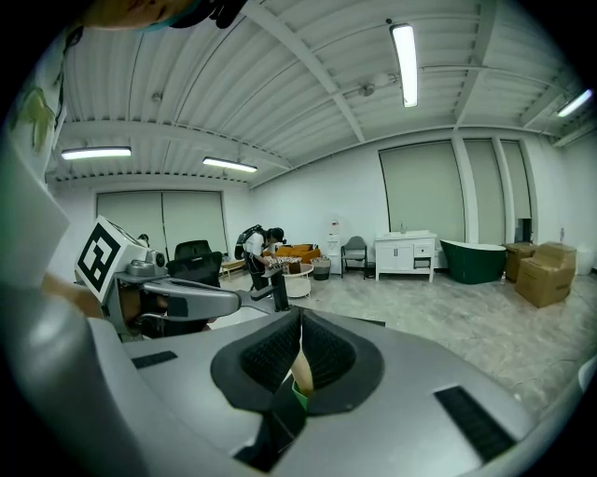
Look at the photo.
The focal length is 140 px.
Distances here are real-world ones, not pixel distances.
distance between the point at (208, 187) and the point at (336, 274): 15 feet
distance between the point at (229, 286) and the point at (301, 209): 9 feet
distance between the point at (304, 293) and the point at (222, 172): 14 feet
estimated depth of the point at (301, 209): 13 feet
